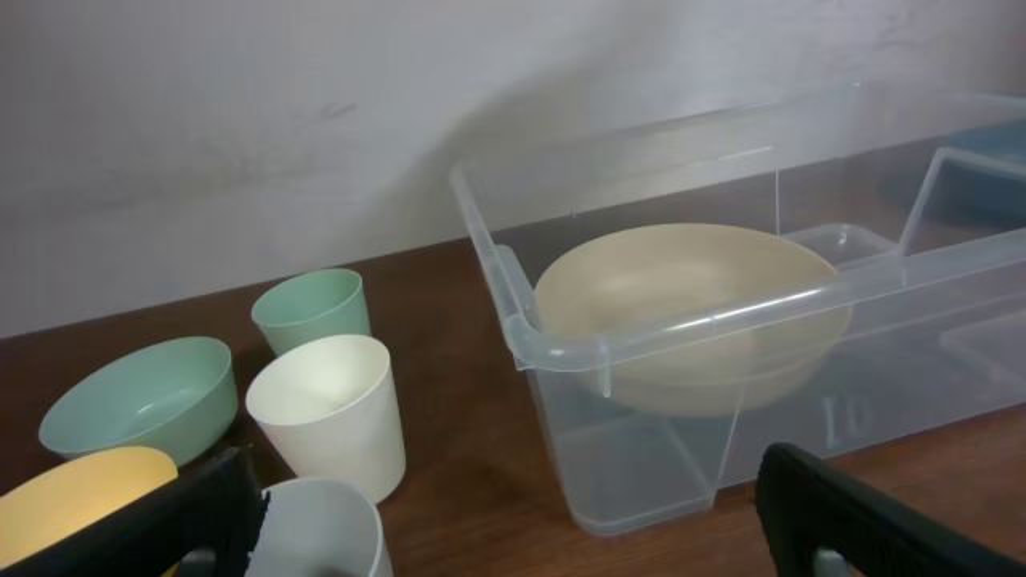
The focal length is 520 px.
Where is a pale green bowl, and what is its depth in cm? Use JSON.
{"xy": [157, 401], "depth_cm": 41.5}
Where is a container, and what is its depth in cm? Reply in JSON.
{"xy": [836, 169], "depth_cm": 48.0}
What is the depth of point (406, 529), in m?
0.289
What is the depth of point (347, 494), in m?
0.215
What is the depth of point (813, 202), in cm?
49.2
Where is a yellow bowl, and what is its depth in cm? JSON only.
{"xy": [84, 489], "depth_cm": 30.2}
